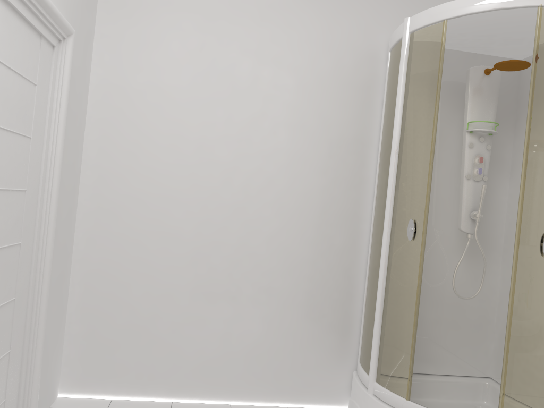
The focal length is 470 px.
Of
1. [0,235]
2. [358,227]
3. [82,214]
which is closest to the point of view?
[0,235]

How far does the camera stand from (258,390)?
9.06 ft

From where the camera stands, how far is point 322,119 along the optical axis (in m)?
2.79

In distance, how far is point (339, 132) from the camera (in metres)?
2.81

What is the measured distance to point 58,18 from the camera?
1.90 meters

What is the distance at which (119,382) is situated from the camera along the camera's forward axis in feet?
8.72

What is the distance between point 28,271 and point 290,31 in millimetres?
1886

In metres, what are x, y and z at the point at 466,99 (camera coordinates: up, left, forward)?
(0.60, -1.12, 2.71)

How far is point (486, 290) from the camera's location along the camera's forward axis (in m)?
2.91

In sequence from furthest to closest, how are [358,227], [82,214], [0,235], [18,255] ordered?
[358,227], [82,214], [18,255], [0,235]

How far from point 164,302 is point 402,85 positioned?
5.81 feet

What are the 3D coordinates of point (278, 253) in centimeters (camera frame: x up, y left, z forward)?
(-29, -4, 277)

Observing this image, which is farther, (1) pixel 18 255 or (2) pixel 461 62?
(2) pixel 461 62

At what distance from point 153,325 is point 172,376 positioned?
0.31 meters

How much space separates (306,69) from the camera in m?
2.78

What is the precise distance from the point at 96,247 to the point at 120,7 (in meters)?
1.35

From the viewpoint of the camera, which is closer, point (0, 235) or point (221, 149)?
point (0, 235)

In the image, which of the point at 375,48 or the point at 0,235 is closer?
the point at 0,235

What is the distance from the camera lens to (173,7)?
8.77 ft

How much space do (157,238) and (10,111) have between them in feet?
3.86

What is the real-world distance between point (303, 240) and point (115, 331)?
119 centimetres

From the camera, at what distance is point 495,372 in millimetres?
2874

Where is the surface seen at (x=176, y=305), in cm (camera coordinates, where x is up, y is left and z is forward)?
(-58, 55, 270)
